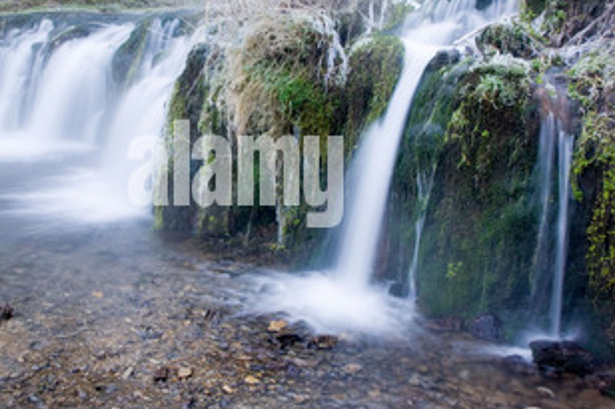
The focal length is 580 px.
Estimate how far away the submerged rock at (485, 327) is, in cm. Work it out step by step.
Endpoints: (467, 328), (502, 328)
Real span ~ 23.9 cm
Span in the image = 502 - 467 = 35 px
Depth = focal length * real span / span in the image = 580 * 23.9 / 35 = 396.1 cm
